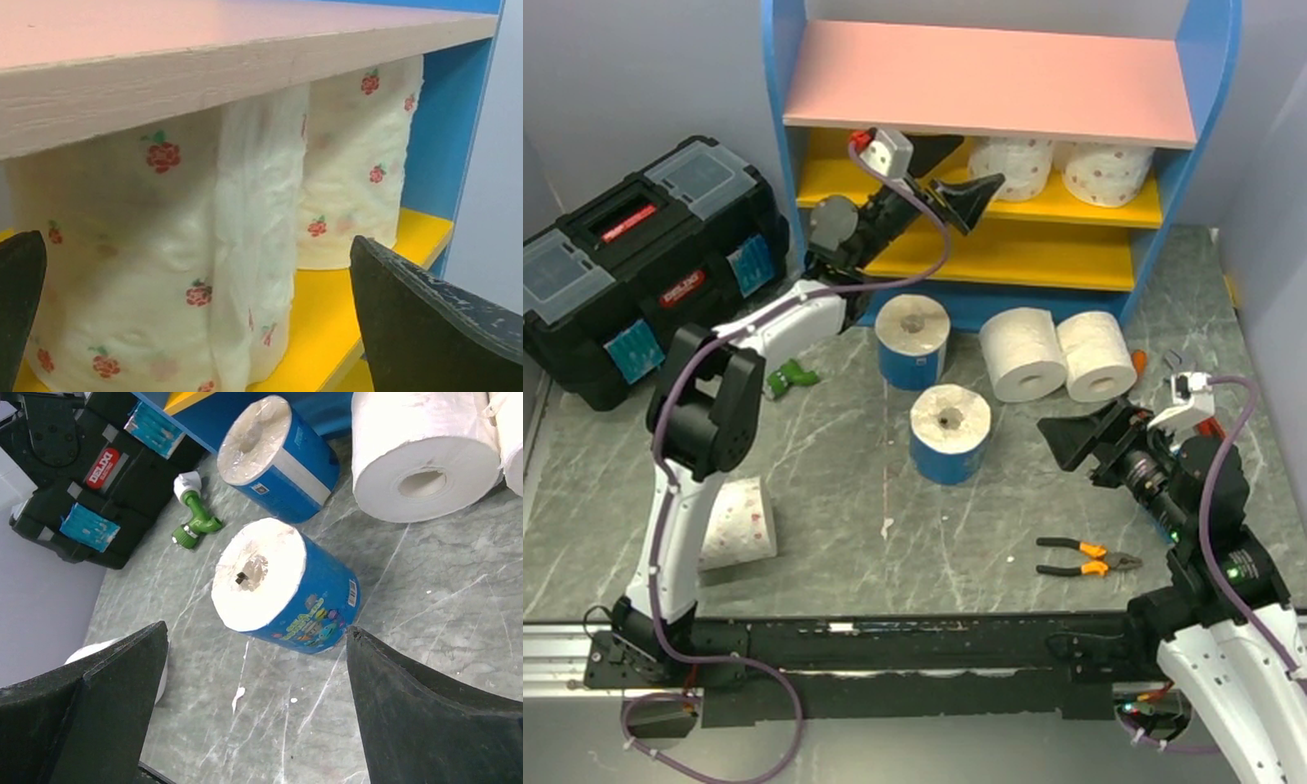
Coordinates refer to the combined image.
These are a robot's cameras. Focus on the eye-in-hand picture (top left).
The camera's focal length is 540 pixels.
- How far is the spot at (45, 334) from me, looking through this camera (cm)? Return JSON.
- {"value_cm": 18.1}
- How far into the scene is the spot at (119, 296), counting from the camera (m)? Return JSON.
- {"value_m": 0.162}
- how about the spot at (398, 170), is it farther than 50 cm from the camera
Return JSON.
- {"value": false}
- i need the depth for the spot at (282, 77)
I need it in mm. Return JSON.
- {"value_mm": 123}
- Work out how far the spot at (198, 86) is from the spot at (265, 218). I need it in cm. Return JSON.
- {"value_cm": 8.1}
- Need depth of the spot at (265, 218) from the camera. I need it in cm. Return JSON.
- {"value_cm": 17.2}
